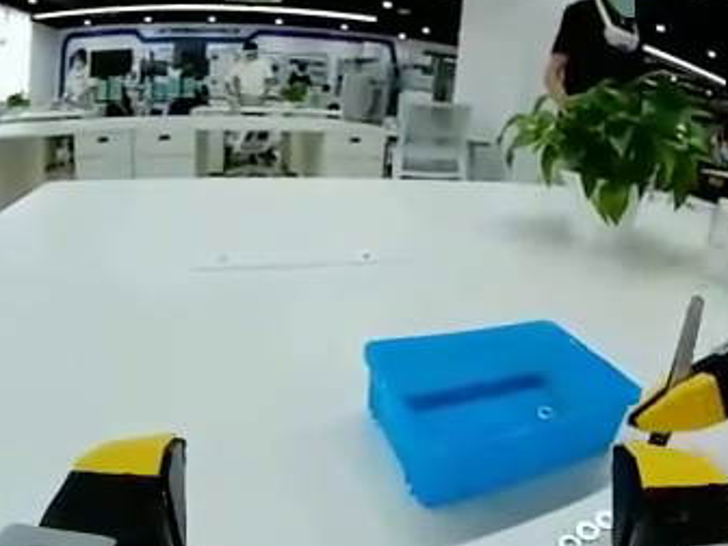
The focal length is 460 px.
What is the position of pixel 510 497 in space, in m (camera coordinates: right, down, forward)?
(0.088, 0.144, 0.253)

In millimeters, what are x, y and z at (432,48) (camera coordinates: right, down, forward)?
(786, -2656, 4926)

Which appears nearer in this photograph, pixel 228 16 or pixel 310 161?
pixel 310 161

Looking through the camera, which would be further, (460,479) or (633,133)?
(633,133)

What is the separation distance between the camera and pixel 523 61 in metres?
2.744

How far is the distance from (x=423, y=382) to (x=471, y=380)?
4.3 cm

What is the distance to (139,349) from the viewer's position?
1.232ft

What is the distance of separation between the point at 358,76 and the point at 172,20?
322.9 centimetres

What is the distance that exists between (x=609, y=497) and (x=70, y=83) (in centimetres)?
604.4

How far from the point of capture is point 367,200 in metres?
0.963

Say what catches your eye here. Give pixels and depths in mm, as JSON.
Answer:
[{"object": "standing person", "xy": [609, 40], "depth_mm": 1316}, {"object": "potted plant", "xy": [618, 139], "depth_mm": 622}, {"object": "container", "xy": [501, 410], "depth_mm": 332}]

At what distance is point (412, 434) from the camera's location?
243mm

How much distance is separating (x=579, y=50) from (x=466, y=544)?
66.77 inches

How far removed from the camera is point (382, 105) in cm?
336.0

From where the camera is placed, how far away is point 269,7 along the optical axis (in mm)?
4706

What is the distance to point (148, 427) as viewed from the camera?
0.288m

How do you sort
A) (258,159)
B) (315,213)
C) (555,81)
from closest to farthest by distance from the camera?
(315,213) → (555,81) → (258,159)

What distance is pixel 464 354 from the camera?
1.139 ft
